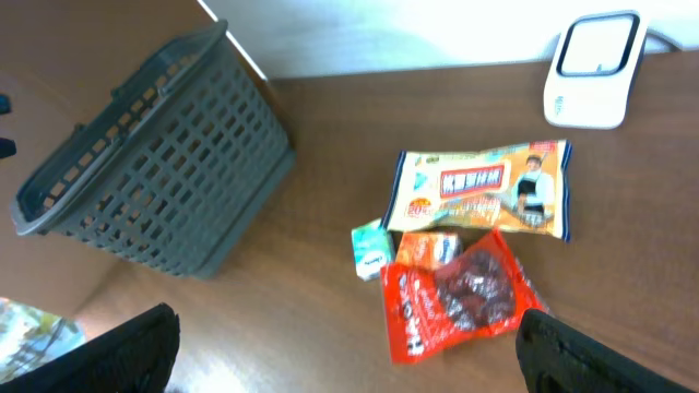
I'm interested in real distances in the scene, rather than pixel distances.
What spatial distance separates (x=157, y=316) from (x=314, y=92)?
85.5 cm

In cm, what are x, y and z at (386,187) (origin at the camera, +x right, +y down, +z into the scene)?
(6.4, -1.4, 57.5)

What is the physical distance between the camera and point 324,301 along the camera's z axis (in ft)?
1.652

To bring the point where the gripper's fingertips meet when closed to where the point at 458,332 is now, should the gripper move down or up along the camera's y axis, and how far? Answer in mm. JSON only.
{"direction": "down", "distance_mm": 105}

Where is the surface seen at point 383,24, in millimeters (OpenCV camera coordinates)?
(73, -334, 688)

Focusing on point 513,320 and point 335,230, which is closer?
point 513,320

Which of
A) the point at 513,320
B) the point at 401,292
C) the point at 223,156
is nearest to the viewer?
the point at 513,320

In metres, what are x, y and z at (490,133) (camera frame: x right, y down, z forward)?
(0.219, -0.094, 0.535)

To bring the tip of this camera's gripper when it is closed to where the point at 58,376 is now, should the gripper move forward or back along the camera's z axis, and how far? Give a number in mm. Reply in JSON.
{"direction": "back", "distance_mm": 36}

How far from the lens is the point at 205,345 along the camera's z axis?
1.862ft

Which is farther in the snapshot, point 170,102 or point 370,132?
point 370,132

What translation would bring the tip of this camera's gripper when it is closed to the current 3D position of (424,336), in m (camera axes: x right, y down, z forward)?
(0.083, 0.114, 0.279)

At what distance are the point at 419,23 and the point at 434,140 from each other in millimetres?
231

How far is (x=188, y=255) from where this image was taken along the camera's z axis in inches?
24.11

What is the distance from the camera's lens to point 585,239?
38.3 cm

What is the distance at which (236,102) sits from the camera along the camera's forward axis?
0.608m

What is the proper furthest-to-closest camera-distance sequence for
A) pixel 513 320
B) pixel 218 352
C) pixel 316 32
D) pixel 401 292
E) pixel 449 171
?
pixel 316 32 → pixel 218 352 → pixel 449 171 → pixel 401 292 → pixel 513 320

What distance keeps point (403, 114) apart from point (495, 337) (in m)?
0.424

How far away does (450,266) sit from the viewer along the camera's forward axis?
38.9 cm

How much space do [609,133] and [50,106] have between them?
100.0 centimetres

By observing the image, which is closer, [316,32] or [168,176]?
[168,176]

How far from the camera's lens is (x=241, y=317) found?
56.5cm

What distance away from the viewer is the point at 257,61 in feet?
3.385

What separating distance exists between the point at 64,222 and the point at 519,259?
571 mm

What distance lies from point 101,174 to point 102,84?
458 millimetres

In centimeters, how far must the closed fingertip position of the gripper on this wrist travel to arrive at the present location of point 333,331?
40.2

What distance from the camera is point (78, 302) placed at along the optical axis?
33.00 inches
